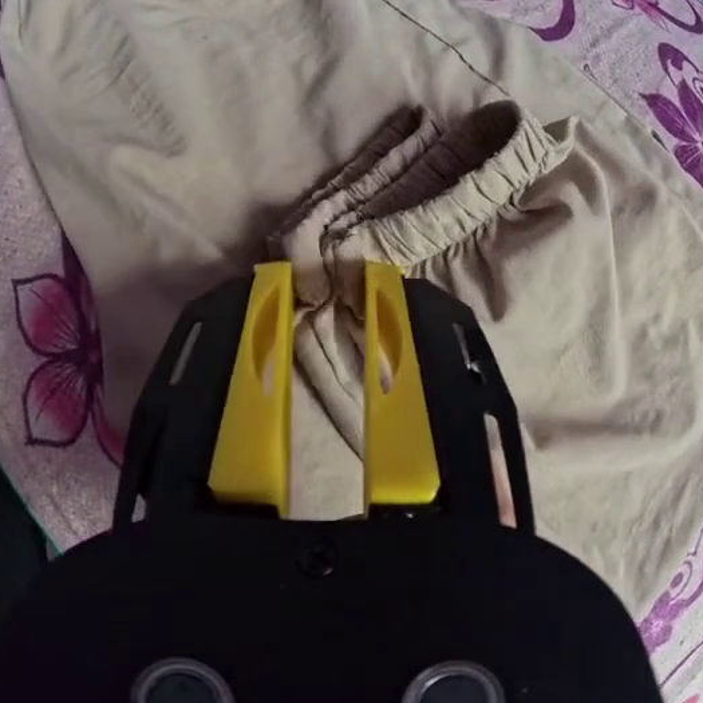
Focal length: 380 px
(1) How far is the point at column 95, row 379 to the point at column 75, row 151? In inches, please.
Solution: 4.6 in.
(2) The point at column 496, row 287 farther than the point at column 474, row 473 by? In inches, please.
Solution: 3.3 in.
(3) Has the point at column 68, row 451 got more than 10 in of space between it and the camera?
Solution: No.
